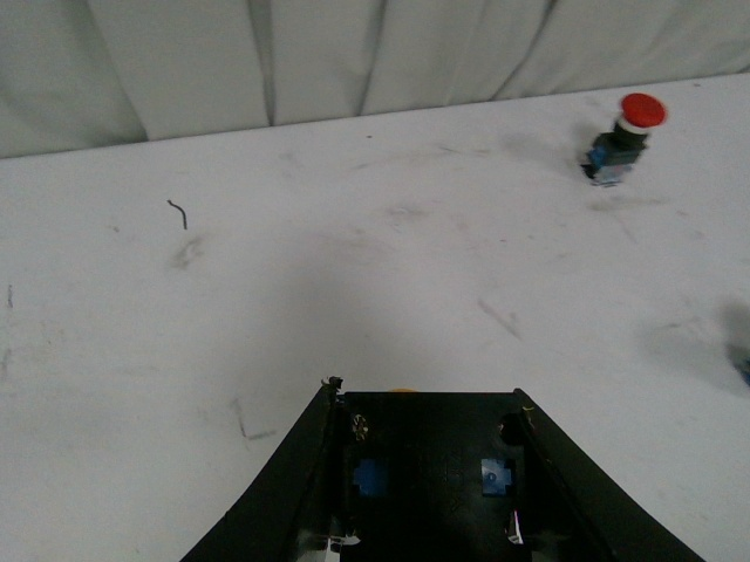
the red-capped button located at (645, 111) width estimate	0.04 meters.
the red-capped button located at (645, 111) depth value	0.37 meters.
